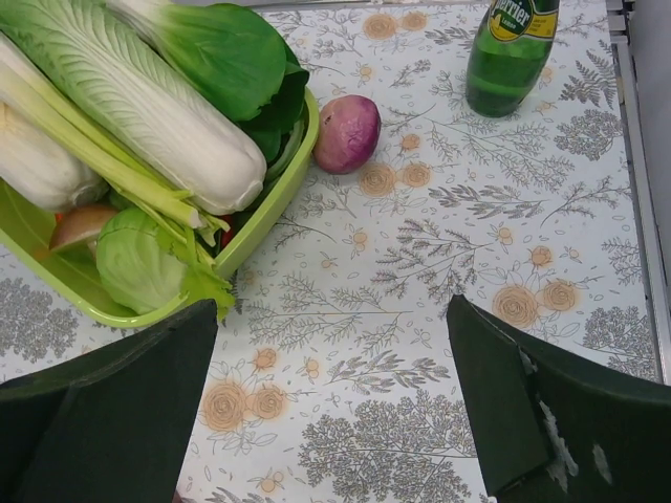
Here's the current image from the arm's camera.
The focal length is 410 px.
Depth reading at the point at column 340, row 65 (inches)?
18.8
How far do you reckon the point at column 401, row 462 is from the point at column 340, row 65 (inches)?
16.5
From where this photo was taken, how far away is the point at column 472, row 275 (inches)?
15.2
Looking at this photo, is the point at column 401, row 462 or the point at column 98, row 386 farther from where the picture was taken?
point at column 401, row 462
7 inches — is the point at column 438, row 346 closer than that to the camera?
No
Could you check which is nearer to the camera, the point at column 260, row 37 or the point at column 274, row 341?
point at column 260, row 37
